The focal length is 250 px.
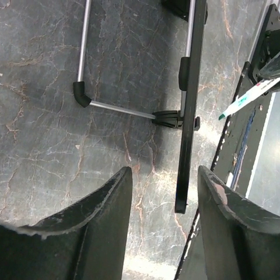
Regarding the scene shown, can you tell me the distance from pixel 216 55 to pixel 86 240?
1.291ft

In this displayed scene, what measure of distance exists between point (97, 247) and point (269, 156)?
53.1cm

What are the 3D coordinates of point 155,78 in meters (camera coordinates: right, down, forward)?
(0.021, -0.078, 0.320)

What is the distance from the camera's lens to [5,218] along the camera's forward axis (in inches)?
8.76

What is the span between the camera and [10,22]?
0.222 meters

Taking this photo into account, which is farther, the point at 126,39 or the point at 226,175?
the point at 226,175

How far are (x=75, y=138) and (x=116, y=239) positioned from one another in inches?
6.76

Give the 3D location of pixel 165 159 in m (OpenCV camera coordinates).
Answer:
(0.035, 0.026, 0.333)

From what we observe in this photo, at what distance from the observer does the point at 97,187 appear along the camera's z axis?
273 mm

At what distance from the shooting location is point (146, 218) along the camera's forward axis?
31.5cm

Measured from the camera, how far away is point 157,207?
1.068ft

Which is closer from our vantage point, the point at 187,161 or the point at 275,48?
the point at 187,161

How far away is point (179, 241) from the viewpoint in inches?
13.89

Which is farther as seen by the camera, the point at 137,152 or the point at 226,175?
the point at 226,175

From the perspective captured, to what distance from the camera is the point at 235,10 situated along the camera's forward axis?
432 mm

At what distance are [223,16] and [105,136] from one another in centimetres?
30.1

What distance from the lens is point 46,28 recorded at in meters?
0.240

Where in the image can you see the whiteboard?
(185,116)
